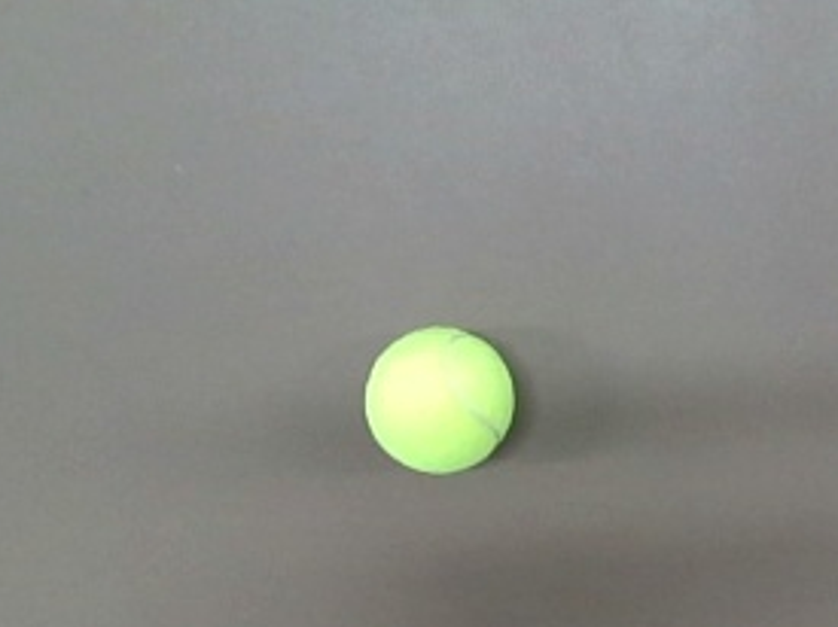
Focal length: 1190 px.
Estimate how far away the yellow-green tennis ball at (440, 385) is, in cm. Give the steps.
Real size: about 6.4 cm
Edge pixels: (440, 327), (440, 473)
Apparent size = 473 - 327 = 146 px
Distance = focal length * real size / apparent size = 1190 * 6.4 / 146 = 52.2 cm
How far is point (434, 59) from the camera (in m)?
0.52
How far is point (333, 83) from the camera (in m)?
0.52
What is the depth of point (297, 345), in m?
0.55
